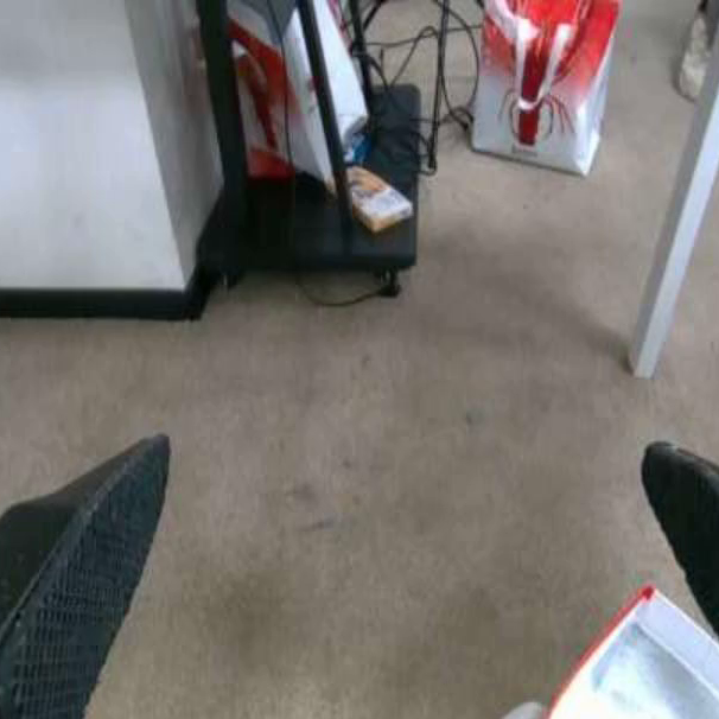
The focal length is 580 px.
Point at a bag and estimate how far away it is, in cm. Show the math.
Pixel: (543, 69)
Opposite edges: (479, 73), (607, 88)
Span in pixels = sqrt((607 - 479)**2 + (88 - 73)**2) = 129 px
True span ~ 29.0 cm
Distance = focal length * true span / span in pixels = 580 * 29.0 / 129 = 130.4 cm
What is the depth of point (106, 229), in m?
0.993
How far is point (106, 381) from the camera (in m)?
0.980
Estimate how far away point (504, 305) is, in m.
1.073
